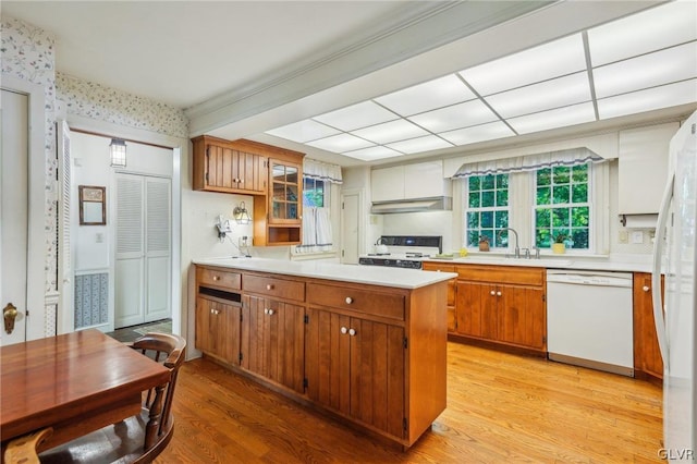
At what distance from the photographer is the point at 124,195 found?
4.39 metres

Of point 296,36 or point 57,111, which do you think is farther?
point 57,111

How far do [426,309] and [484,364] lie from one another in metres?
1.71

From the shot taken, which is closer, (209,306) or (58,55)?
(58,55)

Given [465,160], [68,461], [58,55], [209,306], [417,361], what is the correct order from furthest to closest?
[465,160] > [209,306] > [58,55] > [417,361] > [68,461]

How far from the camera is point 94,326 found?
13.3ft

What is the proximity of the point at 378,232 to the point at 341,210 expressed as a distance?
71 centimetres

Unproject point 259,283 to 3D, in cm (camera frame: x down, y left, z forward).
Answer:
(43, 74, 282)

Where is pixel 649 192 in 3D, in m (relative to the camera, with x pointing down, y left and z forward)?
(-0.38, -2.89, 3.26)

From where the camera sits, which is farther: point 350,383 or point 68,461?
point 350,383

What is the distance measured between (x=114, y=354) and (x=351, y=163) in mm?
4253

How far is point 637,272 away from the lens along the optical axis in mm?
2953

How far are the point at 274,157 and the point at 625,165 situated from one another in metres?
3.71

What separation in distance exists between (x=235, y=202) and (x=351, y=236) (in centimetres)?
217

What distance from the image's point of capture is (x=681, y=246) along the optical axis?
1309mm

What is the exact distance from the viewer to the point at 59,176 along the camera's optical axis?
217 cm

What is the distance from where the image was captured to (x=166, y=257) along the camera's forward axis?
4.82 m

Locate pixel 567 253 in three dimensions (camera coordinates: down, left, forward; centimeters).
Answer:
(25, -257, 397)

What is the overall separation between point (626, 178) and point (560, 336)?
1.71m

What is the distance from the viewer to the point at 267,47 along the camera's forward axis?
2221 millimetres

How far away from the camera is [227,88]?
289 cm

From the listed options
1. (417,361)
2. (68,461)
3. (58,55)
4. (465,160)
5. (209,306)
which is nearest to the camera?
(68,461)

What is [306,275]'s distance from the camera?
7.91 ft
